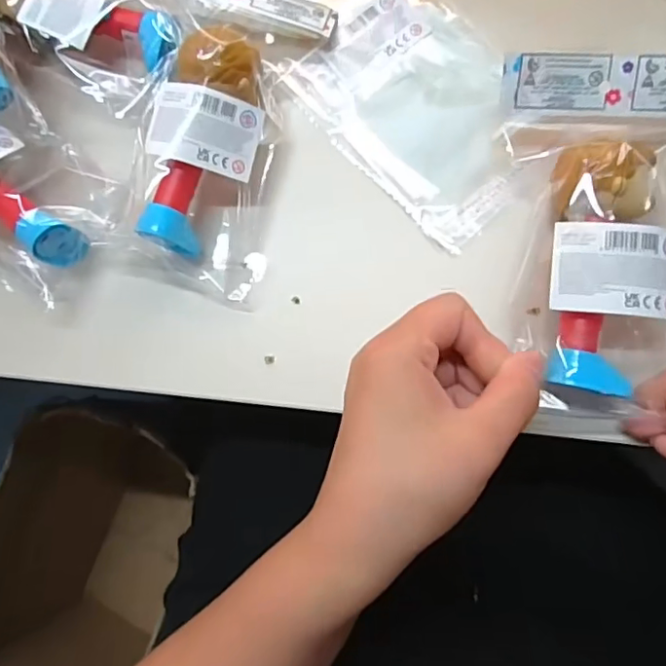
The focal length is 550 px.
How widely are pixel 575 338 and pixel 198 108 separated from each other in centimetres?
21.5

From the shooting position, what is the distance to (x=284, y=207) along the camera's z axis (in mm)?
308

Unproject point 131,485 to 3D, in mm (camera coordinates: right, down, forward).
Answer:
(-387, 287, 1099)

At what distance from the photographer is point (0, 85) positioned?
290 mm

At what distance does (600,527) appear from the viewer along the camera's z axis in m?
0.415

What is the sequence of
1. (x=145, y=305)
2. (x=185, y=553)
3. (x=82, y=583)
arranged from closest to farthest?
(x=145, y=305), (x=185, y=553), (x=82, y=583)

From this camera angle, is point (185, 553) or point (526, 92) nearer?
point (526, 92)

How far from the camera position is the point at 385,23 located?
31.4cm

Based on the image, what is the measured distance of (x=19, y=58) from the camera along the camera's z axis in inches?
12.05

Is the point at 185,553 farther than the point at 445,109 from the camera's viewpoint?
Yes

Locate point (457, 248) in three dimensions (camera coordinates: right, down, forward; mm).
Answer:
(67, -47, 294)

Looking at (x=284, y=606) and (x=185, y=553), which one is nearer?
(x=284, y=606)

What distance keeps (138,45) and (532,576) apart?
44.5cm

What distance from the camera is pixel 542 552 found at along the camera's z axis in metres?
0.422

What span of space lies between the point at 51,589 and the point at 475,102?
1.055m

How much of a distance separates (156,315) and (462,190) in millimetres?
186

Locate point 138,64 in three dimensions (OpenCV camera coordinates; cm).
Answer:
(-11.5, -16.0, 31.5)

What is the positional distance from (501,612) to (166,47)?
0.441 meters

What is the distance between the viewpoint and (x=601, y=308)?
0.244 m

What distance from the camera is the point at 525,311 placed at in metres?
0.284

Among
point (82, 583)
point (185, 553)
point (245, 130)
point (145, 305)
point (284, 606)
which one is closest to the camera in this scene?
point (284, 606)

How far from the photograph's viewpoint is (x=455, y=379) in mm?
269

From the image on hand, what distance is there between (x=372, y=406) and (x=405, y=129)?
164 mm
